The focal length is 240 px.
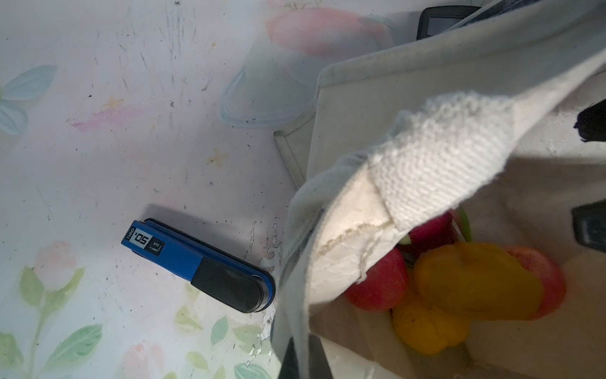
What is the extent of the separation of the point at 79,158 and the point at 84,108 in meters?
0.06

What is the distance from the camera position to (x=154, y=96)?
0.29 meters

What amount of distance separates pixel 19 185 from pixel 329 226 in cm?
36.1

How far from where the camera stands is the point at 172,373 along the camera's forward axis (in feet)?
0.76

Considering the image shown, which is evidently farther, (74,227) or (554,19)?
(74,227)

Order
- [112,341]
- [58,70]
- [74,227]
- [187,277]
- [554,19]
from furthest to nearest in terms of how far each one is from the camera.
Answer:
[58,70], [74,227], [112,341], [187,277], [554,19]

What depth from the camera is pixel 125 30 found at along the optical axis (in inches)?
12.25

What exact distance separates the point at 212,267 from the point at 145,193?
0.413 feet

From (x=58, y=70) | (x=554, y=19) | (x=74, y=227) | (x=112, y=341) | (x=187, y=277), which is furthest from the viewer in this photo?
(x=58, y=70)

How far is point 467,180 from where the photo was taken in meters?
0.06

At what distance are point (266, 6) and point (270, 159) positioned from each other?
0.20 m

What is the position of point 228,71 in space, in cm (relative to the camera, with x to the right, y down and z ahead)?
(-9.2, -13.5, 30.7)

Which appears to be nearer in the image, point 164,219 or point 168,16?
point 164,219

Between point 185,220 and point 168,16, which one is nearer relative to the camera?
point 185,220

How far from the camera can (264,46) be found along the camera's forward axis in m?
0.32

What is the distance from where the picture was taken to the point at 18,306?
0.781ft

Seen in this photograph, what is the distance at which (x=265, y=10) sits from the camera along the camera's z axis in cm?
33.2

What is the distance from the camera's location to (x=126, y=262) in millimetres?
253

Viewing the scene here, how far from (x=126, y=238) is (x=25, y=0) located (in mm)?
316

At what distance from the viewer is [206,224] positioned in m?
0.27

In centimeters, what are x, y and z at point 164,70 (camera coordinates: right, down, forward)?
(-16.8, -13.3, 30.2)

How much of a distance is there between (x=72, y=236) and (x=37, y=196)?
0.06m

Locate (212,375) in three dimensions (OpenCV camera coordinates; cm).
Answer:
(-8.9, 17.0, 23.4)
